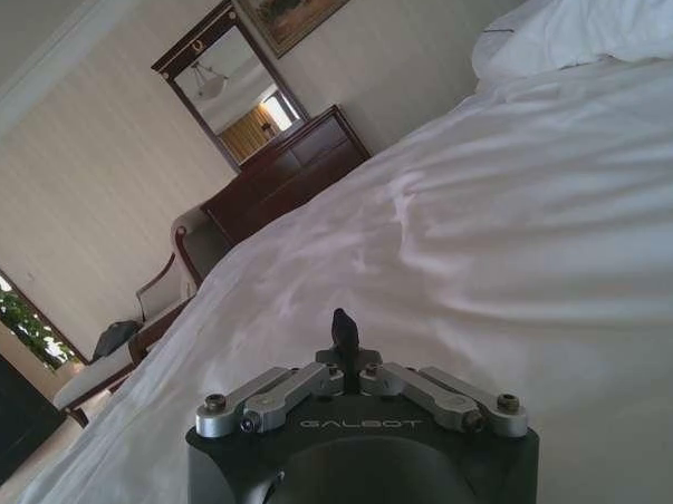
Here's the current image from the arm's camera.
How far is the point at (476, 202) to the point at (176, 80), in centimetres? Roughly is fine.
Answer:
I get 327 cm.
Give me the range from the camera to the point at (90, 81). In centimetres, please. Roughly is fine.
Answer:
I'd say 327 cm.
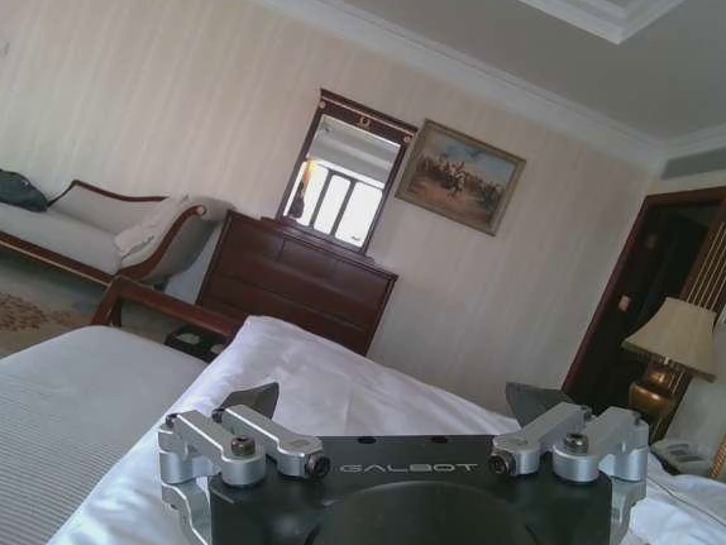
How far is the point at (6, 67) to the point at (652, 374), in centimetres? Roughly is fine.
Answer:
I get 453 cm.
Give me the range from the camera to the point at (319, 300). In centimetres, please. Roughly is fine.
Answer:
I'd say 325 cm.
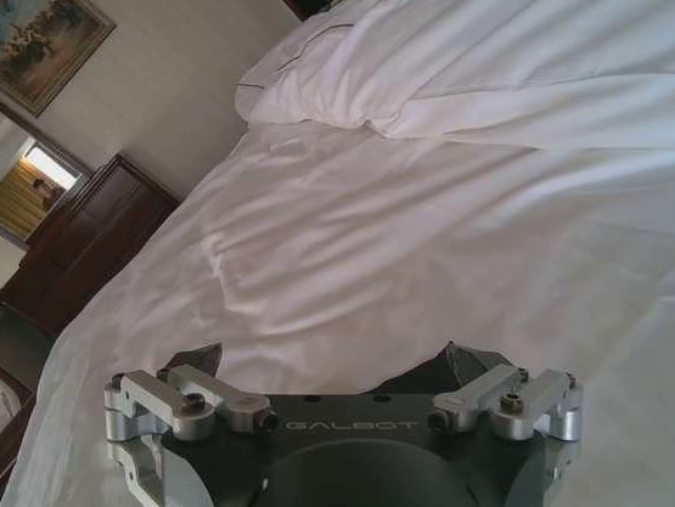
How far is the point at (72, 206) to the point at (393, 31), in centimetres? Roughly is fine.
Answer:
I get 274 cm.
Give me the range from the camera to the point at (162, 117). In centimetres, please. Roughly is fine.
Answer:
I'd say 326 cm.
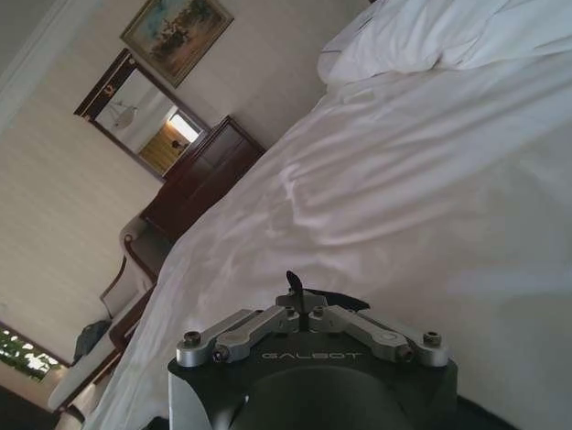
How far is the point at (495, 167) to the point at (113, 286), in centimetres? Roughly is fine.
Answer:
I get 391 cm.
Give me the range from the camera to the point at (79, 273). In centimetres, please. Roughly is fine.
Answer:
I'd say 366 cm.
